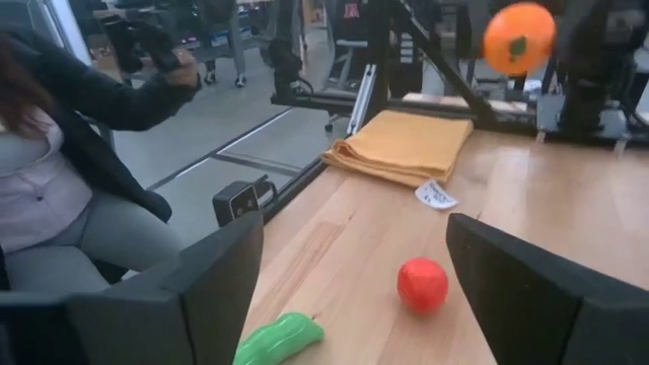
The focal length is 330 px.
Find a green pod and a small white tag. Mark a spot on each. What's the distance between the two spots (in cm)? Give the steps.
Green pod: at (280, 339), depth: about 24.3 cm
Small white tag: at (433, 197), depth: about 43.1 cm
Difference in the image plane: about 20.0 cm
Depth difference = 43.1 - 24.3 = 18.8 cm
Total distance = sqrt(difference in the image plane^2 + depth difference^2) = sqrt(20.0^2 + 18.8^2) = 27.4 cm
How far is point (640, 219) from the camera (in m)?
0.372
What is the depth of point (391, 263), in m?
0.340
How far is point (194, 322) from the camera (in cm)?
6.3
